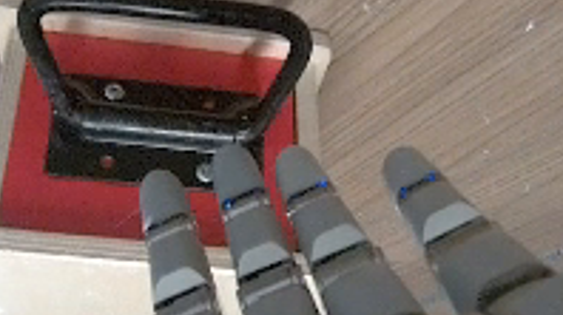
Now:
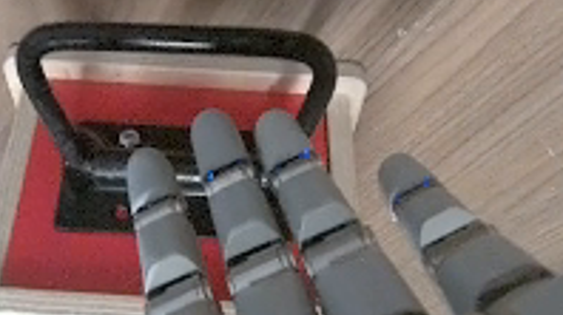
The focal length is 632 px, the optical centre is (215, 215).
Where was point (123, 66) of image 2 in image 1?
[110, 23]
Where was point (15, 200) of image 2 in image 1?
[6, 146]
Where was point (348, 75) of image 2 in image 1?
[318, 44]
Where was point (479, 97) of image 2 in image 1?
[429, 69]
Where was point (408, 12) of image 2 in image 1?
out of view
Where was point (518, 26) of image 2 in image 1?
[468, 9]
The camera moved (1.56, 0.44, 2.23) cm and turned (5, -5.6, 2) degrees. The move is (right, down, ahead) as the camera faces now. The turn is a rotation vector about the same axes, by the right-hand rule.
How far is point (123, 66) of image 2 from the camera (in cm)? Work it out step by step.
Match in image 1: (110, 23)
Lens distortion: small, but non-square pixels can throw off triangulation
Depth by eye: about 25.1 cm
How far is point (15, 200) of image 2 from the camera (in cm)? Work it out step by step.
Match in image 1: (6, 146)
Lens distortion: small
With the camera's turn undone = (6, 146) rotated by (-5, 5.6, -2) degrees = (72, 209)
Shift in x = 72 - 15 = 57 px
Pixels from centre = 72 - 215 = -143 px
Depth = (focal length * move right - pixels from centre * move ahead) / shift = (632 * 1.56 - (-143) * 2.23) / 57 = (985.92 - (-318.89)) / 57 = 1304.81 / 57 = 22.9 cm
